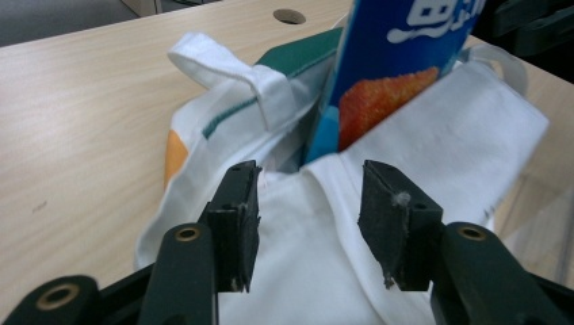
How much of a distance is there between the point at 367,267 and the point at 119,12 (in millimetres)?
1747

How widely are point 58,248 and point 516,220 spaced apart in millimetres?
344

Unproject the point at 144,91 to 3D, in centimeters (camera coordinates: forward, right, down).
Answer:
(27.8, -13.6, -6.8)

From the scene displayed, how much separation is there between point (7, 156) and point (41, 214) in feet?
0.20

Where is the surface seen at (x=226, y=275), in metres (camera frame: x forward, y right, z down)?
(0.071, -0.015, 0.027)

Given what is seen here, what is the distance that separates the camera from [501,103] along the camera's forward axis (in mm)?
194

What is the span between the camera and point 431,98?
186mm

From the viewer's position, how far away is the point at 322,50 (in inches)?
8.02

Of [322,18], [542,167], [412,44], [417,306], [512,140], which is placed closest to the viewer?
[417,306]

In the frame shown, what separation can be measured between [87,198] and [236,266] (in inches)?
7.14

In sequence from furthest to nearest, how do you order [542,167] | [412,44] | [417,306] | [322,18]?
[322,18] → [542,167] → [412,44] → [417,306]

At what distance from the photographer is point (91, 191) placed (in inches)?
8.07

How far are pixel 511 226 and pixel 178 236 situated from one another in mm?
281

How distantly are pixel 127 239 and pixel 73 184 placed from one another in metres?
0.06

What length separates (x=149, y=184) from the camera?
8.53 inches

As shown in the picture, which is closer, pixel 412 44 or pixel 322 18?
pixel 412 44

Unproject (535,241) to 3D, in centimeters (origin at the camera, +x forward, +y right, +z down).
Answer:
(23.9, 20.4, 6.5)

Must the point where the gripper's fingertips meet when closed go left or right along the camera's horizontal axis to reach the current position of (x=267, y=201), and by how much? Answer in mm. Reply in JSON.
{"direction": "left", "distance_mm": 20}

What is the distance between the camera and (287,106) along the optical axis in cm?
17.8

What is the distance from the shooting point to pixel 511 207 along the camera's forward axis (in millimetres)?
258

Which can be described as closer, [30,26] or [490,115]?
[490,115]

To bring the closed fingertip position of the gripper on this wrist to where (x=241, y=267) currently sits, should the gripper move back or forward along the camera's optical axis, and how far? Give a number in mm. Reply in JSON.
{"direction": "back", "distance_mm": 42}

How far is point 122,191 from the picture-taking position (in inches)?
8.24

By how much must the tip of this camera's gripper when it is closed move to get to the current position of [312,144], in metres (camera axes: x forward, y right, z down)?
(0.069, 0.006, -0.019)

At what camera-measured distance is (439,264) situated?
0.232 feet

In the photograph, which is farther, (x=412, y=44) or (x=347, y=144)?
(x=347, y=144)

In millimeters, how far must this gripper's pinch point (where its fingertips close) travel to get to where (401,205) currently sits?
44
